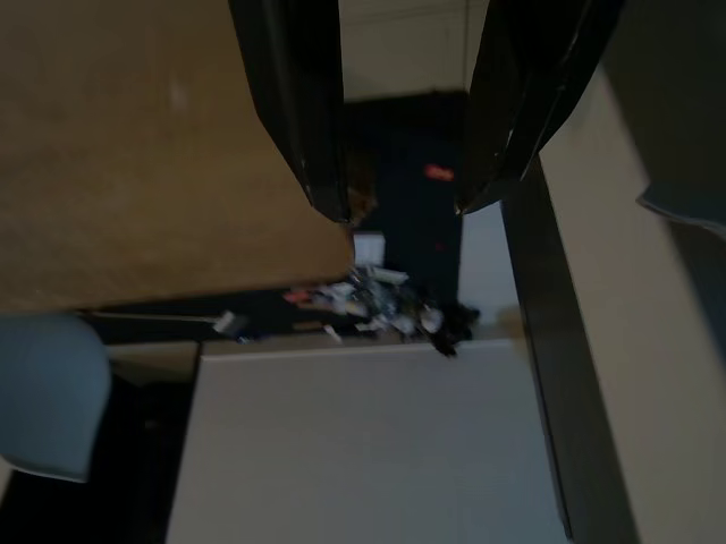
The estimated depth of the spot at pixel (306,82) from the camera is 6.5 cm.
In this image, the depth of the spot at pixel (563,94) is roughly 6.8 cm.
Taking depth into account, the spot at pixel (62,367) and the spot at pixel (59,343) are 5.3 cm apart.
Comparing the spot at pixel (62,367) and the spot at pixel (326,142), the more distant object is the spot at pixel (62,367).
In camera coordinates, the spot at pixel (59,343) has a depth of 97.6 cm.
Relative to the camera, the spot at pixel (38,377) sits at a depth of 90.6 cm.
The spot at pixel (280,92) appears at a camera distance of 6.7 cm.
